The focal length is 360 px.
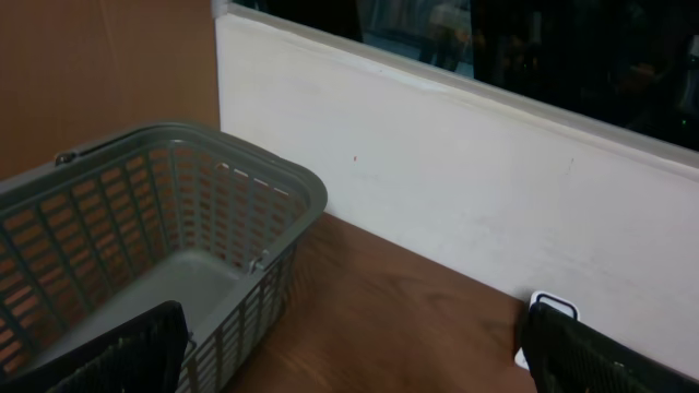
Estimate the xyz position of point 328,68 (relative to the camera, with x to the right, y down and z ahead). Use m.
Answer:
(-0.044, -0.238, 0.653)

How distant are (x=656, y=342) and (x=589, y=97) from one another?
0.486 metres

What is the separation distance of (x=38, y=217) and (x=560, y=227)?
29.98 inches

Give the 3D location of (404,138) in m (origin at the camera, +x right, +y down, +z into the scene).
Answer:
(0.098, -0.111, 0.663)

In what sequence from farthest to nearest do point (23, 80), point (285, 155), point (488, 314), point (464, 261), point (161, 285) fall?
point (285, 155)
point (464, 261)
point (488, 314)
point (161, 285)
point (23, 80)

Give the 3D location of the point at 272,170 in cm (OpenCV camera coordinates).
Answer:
(-10.8, -3.7, 48.5)

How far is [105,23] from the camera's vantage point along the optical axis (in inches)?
20.09

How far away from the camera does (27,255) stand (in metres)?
0.406

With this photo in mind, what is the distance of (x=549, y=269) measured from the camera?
676 millimetres

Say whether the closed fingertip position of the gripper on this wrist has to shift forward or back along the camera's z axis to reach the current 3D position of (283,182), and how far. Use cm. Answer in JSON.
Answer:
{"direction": "forward", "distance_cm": 38.9}

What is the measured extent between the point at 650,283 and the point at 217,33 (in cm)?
93.2

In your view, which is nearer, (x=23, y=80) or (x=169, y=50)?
(x=23, y=80)

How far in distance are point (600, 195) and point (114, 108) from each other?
0.802m

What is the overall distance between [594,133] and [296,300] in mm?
560

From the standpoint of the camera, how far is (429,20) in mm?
593

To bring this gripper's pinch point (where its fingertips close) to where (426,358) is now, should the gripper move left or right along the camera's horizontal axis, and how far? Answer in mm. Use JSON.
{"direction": "right", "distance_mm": 128}

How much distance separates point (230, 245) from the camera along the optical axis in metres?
0.619

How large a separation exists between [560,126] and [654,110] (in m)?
0.143

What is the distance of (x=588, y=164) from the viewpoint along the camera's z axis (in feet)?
1.809

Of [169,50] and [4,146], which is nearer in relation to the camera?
[4,146]

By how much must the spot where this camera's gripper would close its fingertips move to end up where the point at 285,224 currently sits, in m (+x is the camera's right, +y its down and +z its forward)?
(-0.095, 0.005, 0.420)

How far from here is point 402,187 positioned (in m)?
0.721

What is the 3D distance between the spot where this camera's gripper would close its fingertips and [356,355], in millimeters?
539

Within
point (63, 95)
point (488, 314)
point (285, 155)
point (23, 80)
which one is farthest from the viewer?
point (285, 155)

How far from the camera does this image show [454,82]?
595 millimetres

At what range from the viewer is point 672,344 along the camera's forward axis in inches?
25.68
